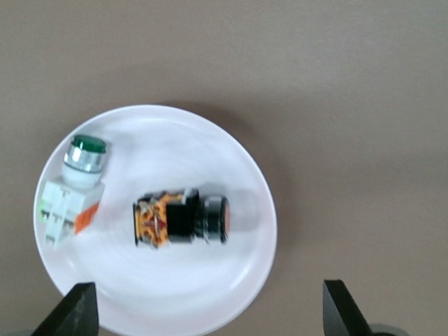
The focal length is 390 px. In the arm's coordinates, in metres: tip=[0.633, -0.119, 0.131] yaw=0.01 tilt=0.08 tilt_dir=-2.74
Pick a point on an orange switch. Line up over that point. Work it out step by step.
Orange switch: pixel (180, 217)
Spot straight below the gripper: (231, 206)
Error right in the image ≈ -0.034 m
Error up in the image ≈ -0.004 m
Image right, in the arm's axes = (cos(yaw), sin(yaw)) = (cos(0.01), sin(0.01)) = (1.000, 0.010)
Image up, in the arm's axes = (-sin(yaw), cos(yaw)) = (-0.010, 1.000)
Move = error right · image right + error up · image up = -0.034 · (1.000, 0.010) + (-0.004) · (-0.010, 1.000) = (-0.034, -0.004) m
Target = tip + move = (0.633, -0.119) + (-0.034, -0.004) = (0.599, -0.123) m
Length of the move = √((-0.034)² + (-0.004)²) = 0.034 m
Lined up before moving (within 0.02 m)? 0.034 ≥ 0.02, so no
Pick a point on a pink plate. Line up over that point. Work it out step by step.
Pink plate: pixel (165, 305)
Spot straight below the gripper: (231, 206)
Error right in the image ≈ -0.056 m
Error up in the image ≈ -0.088 m
Image right, in the arm's axes = (cos(yaw), sin(yaw)) = (cos(0.01), sin(0.01)) = (1.000, 0.010)
Image up, in the arm's axes = (-sin(yaw), cos(yaw)) = (-0.010, 1.000)
Move = error right · image right + error up · image up = -0.056 · (1.000, 0.010) + (-0.088) · (-0.010, 1.000) = (-0.055, -0.089) m
Target = tip + move = (0.633, -0.119) + (-0.055, -0.089) = (0.578, -0.208) m
Length of the move = √((-0.055)² + (-0.089)²) = 0.105 m
Lined up before moving (within 0.02 m)? 0.105 ≥ 0.02, so no
